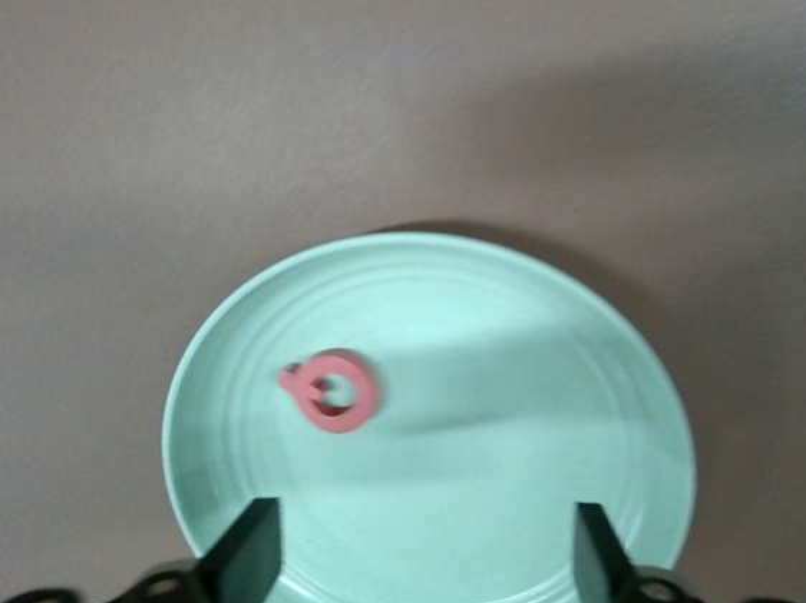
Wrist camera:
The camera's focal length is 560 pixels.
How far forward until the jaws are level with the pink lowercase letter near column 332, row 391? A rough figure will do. ~6 centimeters
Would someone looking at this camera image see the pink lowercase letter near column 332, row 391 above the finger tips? yes
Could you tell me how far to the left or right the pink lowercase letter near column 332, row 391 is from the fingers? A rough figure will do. 4 centimeters left
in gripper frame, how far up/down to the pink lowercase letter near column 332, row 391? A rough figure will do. 3 centimeters up
